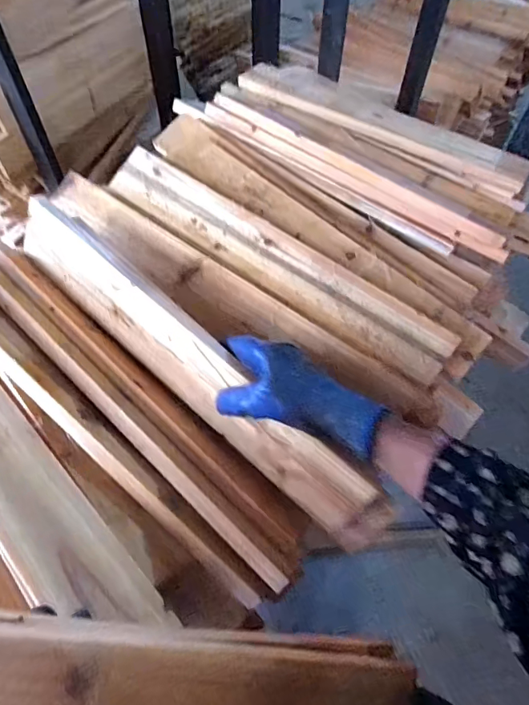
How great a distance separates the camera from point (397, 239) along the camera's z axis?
630mm

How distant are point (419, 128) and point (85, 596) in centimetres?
76.2

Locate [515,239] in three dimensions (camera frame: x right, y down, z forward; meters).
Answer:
(0.383, -0.173, 0.697)

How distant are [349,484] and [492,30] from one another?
1.503m

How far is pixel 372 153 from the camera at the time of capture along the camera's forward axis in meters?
0.720

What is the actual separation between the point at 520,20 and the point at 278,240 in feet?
4.297

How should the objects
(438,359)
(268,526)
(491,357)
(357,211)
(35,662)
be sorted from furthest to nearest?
(491,357), (357,211), (438,359), (268,526), (35,662)

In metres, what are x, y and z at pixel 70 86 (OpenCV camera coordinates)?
(-0.412, -0.567, 0.972)

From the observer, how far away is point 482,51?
1.260m

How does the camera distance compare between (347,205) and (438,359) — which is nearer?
(438,359)

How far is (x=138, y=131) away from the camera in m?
1.179

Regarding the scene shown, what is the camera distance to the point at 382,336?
0.529m

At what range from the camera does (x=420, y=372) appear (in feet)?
1.680

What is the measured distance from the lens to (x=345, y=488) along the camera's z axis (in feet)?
1.387

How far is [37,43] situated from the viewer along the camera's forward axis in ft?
2.845

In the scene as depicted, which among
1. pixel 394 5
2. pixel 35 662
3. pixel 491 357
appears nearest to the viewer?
pixel 35 662

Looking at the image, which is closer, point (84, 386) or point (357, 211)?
point (84, 386)

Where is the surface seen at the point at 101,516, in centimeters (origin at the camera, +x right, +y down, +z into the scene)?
(-14.7, 14.7, 41.0)

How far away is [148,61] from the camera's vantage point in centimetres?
108.5

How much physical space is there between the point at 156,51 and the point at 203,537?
1.123m

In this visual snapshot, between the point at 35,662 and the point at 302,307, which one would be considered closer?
the point at 35,662

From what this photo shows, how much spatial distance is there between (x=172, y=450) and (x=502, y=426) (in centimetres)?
59.7

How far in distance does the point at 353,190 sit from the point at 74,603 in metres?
0.592
